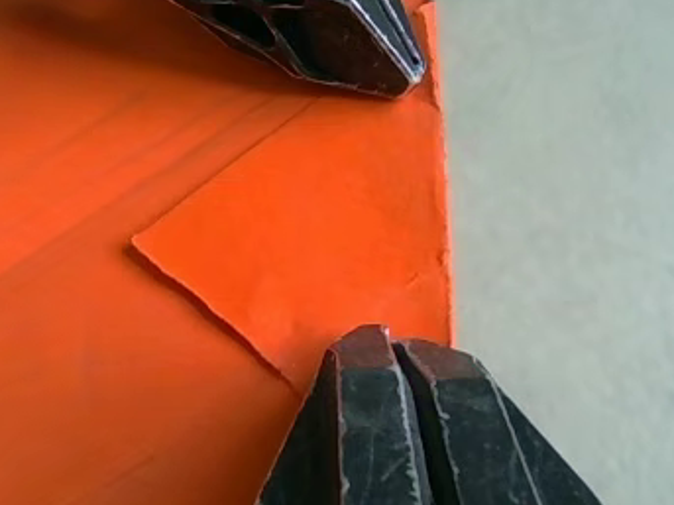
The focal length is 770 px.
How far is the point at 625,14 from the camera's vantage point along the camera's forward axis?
14.7 centimetres

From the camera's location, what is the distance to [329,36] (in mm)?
119

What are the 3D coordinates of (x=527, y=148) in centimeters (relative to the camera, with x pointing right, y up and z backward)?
(3.2, 1.7, -12.9)

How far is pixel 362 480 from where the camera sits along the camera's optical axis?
6.5 centimetres

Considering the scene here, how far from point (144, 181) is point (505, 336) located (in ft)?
0.195

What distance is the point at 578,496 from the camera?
0.217 ft

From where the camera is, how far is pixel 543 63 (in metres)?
0.139

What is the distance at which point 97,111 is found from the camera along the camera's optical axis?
13.2 centimetres

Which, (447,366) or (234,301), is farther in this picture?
(234,301)

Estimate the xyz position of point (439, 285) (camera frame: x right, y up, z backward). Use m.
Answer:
(0.015, -0.005, -0.111)

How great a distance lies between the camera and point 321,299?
10.8 cm

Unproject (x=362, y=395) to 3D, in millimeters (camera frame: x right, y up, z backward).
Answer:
(3, -14, -75)

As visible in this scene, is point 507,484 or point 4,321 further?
point 4,321

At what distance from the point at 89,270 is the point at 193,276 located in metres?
0.015

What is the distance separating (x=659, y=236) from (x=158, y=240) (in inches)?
3.01

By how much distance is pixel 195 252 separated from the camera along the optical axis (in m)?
0.111

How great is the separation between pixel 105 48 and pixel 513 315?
85mm

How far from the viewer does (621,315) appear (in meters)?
0.112

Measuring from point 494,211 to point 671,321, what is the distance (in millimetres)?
31

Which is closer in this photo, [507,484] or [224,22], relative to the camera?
[507,484]
